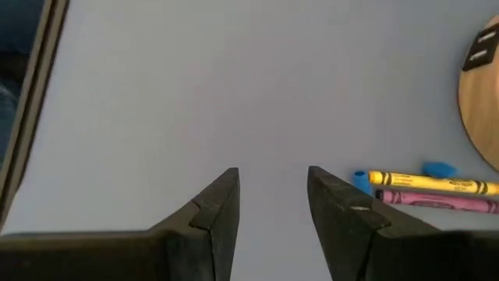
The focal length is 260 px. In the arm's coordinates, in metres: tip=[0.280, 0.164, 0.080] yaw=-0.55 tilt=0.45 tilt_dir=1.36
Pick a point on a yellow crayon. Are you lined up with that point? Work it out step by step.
Yellow crayon: at (380, 178)
Spot straight below the gripper: (281, 171)
Error right in the picture ~ 0.068 m
Error up in the picture ~ -0.004 m
Picture right, in the arm's axes = (cos(yaw), sin(yaw)) = (cos(-0.55), sin(-0.55)) = (0.853, -0.523)
Picture up, in the arm's axes = (-sin(yaw), cos(yaw)) = (0.523, 0.853)
Move = error right * picture right + error up * picture up = 0.068 * (0.853, -0.523) + (-0.004) * (0.523, 0.853) = (0.056, -0.039) m
New position = tip + move = (0.280, 0.164) + (0.056, -0.039) = (0.336, 0.125) m
Distance to move = sqrt(0.056**2 + (-0.039)**2) = 0.068 m
Lined up (within 0.02 m)? 0.068 >= 0.02, so no
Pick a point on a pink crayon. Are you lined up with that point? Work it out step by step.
Pink crayon: at (392, 197)
Spot straight below the gripper: (281, 171)
Error right in the picture ~ 0.076 m
Error up in the picture ~ -0.018 m
Picture right, in the arm's axes = (cos(yaw), sin(yaw)) = (cos(-0.55), sin(-0.55)) = (0.853, -0.523)
Picture up, in the arm's axes = (-sin(yaw), cos(yaw)) = (0.523, 0.853)
Move = error right * picture right + error up * picture up = 0.076 * (0.853, -0.523) + (-0.018) * (0.523, 0.853) = (0.055, -0.055) m
New position = tip + move = (0.280, 0.164) + (0.055, -0.055) = (0.335, 0.109) m
Distance to move = sqrt(0.055**2 + (-0.055)**2) = 0.078 m
Lined up (within 0.02 m)? 0.078 >= 0.02, so no
